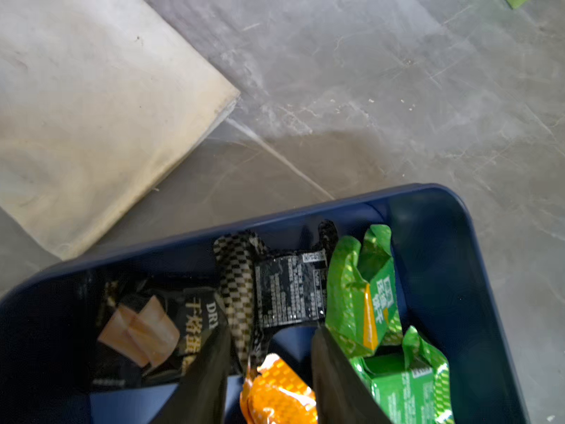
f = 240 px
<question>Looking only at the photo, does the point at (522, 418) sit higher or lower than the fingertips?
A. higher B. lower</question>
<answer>B. lower</answer>
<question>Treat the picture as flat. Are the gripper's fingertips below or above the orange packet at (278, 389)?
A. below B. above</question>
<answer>B. above</answer>
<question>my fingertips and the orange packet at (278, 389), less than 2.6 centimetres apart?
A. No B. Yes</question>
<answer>A. No</answer>
